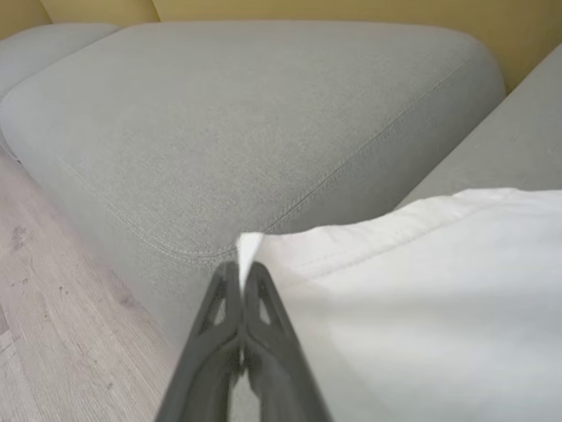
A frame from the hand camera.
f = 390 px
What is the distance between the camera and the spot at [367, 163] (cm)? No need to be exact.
44 centimetres
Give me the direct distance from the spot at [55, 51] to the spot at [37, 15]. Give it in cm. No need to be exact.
108 centimetres
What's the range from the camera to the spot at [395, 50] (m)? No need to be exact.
0.55 metres
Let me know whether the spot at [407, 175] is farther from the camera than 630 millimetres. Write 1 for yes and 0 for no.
0
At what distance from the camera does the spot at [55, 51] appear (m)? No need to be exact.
1.17 metres
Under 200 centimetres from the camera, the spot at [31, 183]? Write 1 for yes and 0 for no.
1
